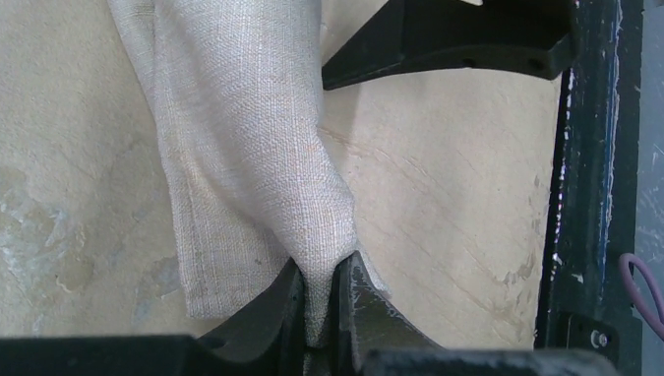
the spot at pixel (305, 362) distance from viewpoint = 116 millimetres
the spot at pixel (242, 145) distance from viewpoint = 140 millimetres
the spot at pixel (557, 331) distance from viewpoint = 313 millimetres
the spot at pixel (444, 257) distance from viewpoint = 273 millimetres
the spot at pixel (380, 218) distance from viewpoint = 253 millimetres
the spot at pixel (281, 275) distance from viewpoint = 123 millimetres
